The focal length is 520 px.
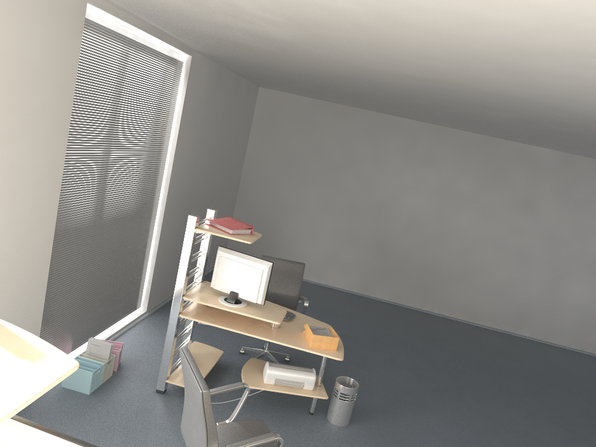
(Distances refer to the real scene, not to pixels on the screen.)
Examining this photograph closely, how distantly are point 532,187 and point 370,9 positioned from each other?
661cm

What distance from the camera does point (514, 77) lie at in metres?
3.14

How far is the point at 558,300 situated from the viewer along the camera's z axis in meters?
8.20

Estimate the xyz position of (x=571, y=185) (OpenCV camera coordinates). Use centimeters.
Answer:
(421, -58, 794)

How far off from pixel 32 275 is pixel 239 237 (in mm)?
1515

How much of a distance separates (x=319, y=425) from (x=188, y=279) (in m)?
3.39

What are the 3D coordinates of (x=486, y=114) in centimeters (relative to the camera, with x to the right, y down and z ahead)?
(195, -113, 535)

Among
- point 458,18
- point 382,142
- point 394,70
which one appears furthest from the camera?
point 382,142

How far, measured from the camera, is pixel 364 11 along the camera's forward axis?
2403 millimetres

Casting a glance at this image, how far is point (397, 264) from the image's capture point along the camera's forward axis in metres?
8.51

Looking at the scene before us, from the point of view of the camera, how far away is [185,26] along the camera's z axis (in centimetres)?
399

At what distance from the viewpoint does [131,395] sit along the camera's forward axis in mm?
4271

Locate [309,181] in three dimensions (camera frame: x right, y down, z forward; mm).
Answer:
(188, -689, 8548)

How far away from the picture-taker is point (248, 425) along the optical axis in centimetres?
324

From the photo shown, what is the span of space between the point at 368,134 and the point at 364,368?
396cm

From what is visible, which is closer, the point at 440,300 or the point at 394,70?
the point at 394,70

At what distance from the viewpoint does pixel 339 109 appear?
8.32 meters

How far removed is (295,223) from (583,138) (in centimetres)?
452

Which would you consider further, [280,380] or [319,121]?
[319,121]

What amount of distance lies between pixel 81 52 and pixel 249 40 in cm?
122

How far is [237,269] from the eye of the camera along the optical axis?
14.2ft

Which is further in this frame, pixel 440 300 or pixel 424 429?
pixel 440 300

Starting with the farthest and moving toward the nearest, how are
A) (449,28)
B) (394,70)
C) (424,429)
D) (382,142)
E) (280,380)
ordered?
(382,142)
(424,429)
(280,380)
(394,70)
(449,28)
